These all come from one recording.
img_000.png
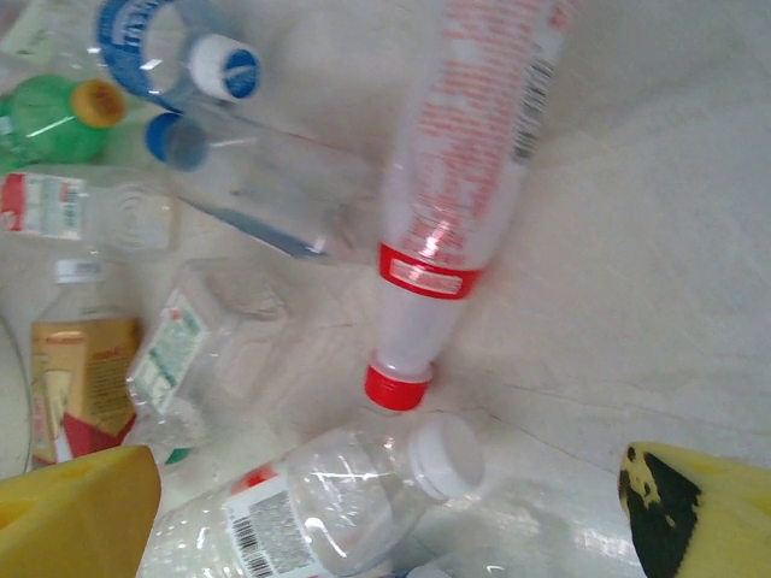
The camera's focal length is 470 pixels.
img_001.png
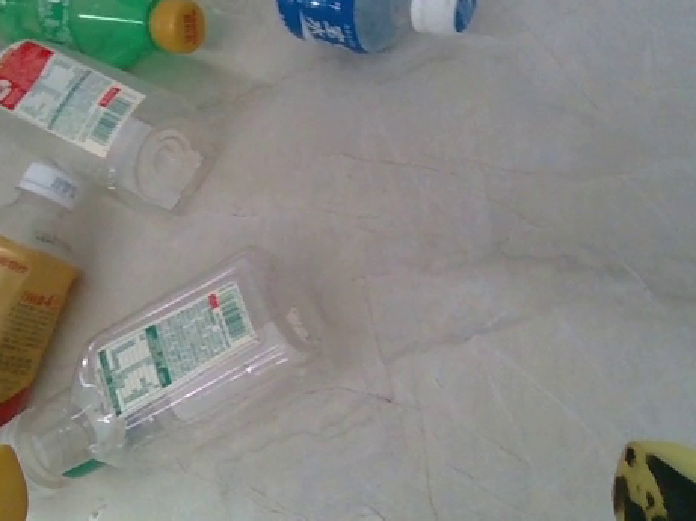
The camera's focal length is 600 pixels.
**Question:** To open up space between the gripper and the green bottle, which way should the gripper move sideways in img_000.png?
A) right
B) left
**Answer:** A

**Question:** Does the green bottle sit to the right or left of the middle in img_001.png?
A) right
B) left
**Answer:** B

